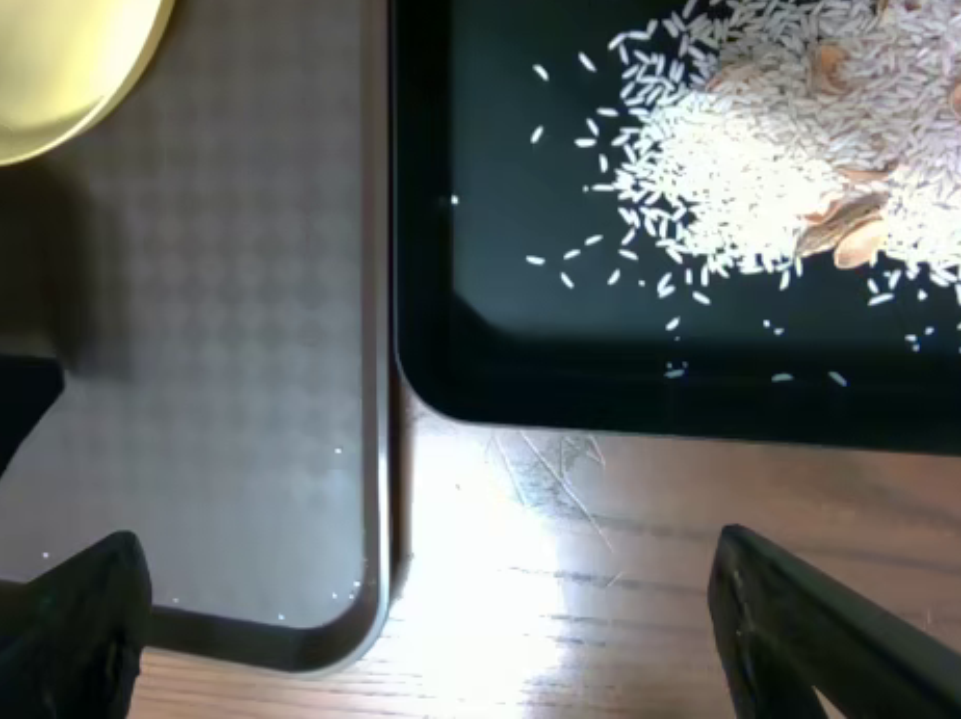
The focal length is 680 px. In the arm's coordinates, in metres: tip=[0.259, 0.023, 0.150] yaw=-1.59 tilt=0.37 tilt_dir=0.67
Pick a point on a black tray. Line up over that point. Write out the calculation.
Black tray: at (531, 354)
Where the gripper would land: (522, 378)
Gap right in the picture ≈ 0.003 m
Gap up in the picture ≈ 0.009 m
Picture right, in the arm's axes = (cos(yaw), sin(yaw)) = (cos(-1.59), sin(-1.59)) = (-0.019, -1.000)
Picture up, in the arm's axes = (-sin(yaw), cos(yaw)) = (1.000, -0.019)
Move = gap right × picture right + gap up × picture up = 0.003 × (-0.019, -1.000) + 0.009 × (1.000, -0.019) = (0.009, -0.003) m
Goal = tip + move = (0.259, 0.023) + (0.009, -0.003) = (0.268, 0.020) m
Length of the move = √(0.009² + (-0.003)²) = 0.009 m
Already lined up (within 0.02 m)? 0.009 < 0.02, so yes
